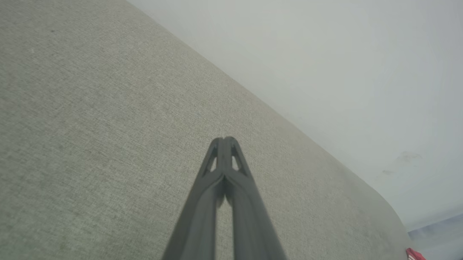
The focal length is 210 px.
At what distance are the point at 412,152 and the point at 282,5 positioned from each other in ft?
2.31

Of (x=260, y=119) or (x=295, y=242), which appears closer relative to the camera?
(x=295, y=242)

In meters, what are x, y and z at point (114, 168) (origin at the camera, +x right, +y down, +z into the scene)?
(-0.099, 0.032, 0.177)

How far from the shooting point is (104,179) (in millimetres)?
168

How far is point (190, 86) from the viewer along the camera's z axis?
321 millimetres

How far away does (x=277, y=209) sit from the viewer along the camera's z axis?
0.26 metres

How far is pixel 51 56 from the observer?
0.21 metres

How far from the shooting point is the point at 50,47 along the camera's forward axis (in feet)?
0.70

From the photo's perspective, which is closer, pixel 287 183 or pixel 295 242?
pixel 295 242

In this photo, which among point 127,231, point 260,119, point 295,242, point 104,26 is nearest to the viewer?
point 127,231

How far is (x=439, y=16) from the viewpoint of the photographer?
0.49 meters

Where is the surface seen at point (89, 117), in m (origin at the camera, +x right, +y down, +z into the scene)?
(-0.130, -0.011, 0.191)

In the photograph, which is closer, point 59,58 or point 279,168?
point 59,58

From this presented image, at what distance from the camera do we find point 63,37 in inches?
9.15

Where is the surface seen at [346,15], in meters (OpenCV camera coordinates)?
(0.292, -0.292, 0.516)

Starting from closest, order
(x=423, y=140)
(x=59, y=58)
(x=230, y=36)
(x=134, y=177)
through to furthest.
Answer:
(x=134, y=177) → (x=59, y=58) → (x=230, y=36) → (x=423, y=140)

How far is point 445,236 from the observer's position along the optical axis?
89.7cm

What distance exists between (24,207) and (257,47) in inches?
22.81

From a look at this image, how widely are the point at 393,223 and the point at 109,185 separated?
0.59 meters

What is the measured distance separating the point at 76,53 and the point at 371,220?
0.56 m

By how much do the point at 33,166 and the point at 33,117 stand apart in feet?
0.15

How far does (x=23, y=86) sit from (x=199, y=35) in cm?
48.5

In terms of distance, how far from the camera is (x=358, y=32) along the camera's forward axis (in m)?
0.54
